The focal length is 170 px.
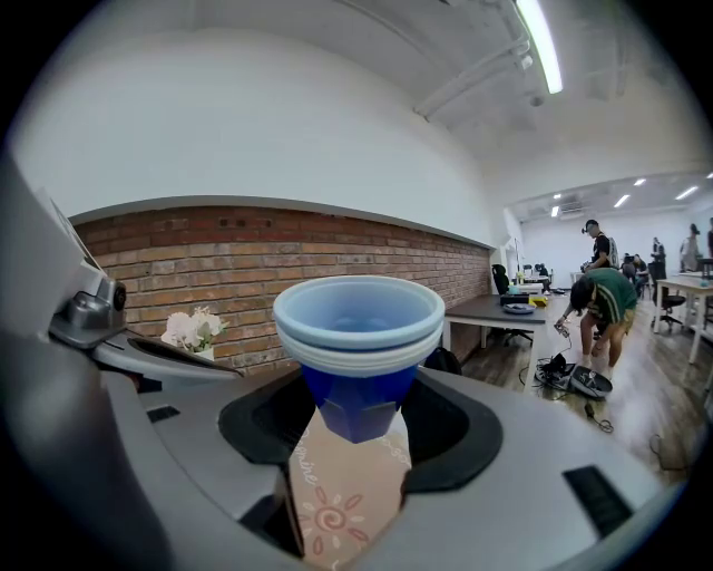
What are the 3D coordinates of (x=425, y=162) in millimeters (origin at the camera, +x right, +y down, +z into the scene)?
(538, -985, 1141)

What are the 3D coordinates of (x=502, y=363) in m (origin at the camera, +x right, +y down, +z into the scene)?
(1.651, 0.909, 1.469)

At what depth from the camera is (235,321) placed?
0.580 meters

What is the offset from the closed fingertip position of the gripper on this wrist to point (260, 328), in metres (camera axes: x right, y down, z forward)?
(-0.405, 0.134, 0.527)

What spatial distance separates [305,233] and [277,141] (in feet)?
1.434

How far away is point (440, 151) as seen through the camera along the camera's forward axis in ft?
4.391

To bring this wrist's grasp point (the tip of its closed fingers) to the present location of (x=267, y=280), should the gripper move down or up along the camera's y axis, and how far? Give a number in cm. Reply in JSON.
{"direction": "up", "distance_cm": 6.6}

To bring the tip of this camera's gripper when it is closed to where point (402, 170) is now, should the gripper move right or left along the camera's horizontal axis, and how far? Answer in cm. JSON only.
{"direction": "right", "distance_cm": 29.8}

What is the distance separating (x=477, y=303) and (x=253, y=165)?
6.447ft

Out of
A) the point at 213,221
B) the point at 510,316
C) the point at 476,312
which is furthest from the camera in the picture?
the point at 476,312

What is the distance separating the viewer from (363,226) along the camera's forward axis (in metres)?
0.945

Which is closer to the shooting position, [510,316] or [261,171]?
[261,171]

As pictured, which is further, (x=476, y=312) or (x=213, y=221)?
(x=476, y=312)

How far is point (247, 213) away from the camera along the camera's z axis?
61.4 centimetres

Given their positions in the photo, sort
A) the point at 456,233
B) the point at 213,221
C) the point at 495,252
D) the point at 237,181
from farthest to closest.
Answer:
the point at 495,252
the point at 456,233
the point at 213,221
the point at 237,181

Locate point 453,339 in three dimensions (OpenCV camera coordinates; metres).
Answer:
(0.945, 0.555, 1.496)

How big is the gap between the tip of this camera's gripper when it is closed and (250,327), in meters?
0.680

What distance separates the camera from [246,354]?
593 millimetres

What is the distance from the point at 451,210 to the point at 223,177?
1.596 m

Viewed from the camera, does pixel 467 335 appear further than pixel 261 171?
Yes

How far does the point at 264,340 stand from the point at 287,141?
2.863ft

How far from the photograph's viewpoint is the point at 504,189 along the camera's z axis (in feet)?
6.272

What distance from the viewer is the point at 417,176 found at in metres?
1.057

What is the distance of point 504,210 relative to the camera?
2110mm

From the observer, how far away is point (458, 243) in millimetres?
1631

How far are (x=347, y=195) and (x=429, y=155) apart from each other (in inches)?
42.71

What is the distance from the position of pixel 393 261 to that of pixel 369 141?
0.764 m
